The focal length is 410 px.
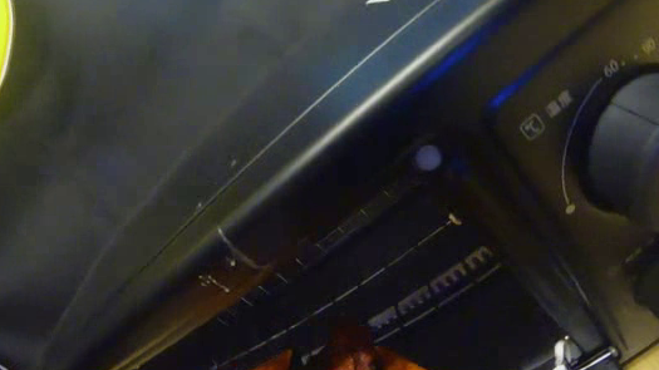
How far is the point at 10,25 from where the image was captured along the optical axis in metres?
0.337

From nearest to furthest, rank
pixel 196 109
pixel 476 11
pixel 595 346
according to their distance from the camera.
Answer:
pixel 476 11, pixel 595 346, pixel 196 109

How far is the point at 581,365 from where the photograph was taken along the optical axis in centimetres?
12.7

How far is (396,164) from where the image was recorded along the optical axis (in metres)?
0.073

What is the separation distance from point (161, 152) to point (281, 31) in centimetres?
20.0

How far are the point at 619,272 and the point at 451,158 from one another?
2.79 inches

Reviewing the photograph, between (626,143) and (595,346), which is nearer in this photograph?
(626,143)

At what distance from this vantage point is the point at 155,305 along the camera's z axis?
0.300 feet

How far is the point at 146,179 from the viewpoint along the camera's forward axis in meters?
0.442

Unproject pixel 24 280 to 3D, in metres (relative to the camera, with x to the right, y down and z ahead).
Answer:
(-0.442, 0.158, 0.447)

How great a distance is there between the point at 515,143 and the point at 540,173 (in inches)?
0.42

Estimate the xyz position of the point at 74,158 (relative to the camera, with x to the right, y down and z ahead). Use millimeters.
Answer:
(-315, -37, 428)

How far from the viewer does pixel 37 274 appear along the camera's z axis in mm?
452

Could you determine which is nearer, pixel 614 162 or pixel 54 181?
pixel 614 162

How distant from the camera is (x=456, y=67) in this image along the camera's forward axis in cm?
6.3

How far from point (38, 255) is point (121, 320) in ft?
1.630

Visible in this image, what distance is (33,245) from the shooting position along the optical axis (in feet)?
1.457
